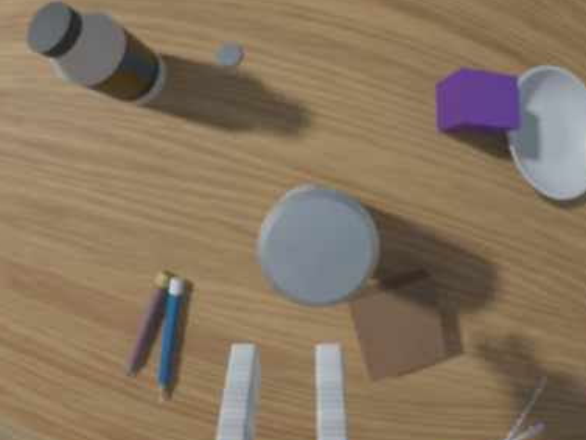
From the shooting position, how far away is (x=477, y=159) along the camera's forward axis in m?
0.280

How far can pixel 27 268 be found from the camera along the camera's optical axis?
300 millimetres

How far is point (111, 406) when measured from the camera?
1.030 ft

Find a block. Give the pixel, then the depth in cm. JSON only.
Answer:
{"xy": [477, 103], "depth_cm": 22.5}

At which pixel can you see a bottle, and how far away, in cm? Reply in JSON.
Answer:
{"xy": [97, 53], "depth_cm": 18.3}

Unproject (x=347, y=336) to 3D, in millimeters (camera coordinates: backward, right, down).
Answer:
(-299, 45, 97)

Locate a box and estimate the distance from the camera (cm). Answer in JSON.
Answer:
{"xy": [398, 324], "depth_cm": 26.8}

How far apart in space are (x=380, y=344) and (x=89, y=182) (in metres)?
0.276

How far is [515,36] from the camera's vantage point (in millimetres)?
267

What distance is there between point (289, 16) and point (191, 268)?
0.717 ft

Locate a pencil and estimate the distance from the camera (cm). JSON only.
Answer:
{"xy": [170, 333], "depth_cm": 29.2}

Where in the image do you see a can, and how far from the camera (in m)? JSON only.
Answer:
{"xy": [317, 247], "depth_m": 0.156}

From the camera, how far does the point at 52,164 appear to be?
28.9cm

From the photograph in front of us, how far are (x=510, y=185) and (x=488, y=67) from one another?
104 mm

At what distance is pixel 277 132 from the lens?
283mm

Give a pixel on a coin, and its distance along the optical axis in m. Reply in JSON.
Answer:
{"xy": [229, 55], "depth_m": 0.275}

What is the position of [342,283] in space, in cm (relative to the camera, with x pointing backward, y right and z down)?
(-15.7, 2.1, 2.7)

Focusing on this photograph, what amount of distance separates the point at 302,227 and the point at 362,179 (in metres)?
0.143

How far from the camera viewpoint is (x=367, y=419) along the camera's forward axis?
0.308 metres

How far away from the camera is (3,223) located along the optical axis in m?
0.296
